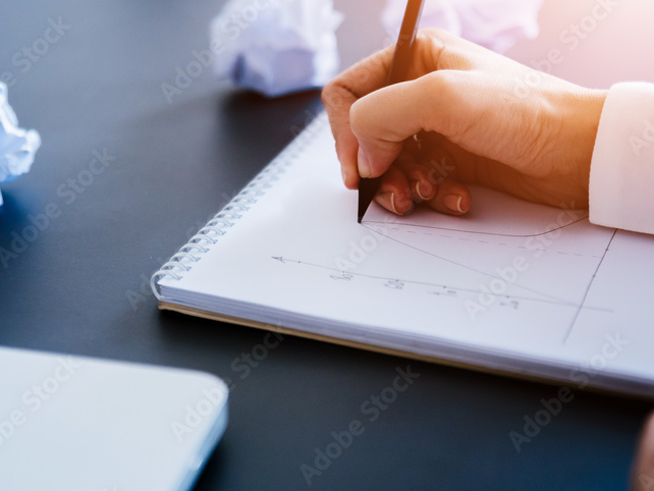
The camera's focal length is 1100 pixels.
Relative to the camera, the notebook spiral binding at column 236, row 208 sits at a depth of 43.0 centimeters.
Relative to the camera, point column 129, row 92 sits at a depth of 53.9 centimeters.
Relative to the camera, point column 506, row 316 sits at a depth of 36.1 centimeters.
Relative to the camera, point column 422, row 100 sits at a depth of 42.0 centimeters.
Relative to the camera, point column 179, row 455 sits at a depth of 31.4 centimeters.
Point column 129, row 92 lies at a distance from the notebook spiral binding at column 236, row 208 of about 13.7 centimeters.
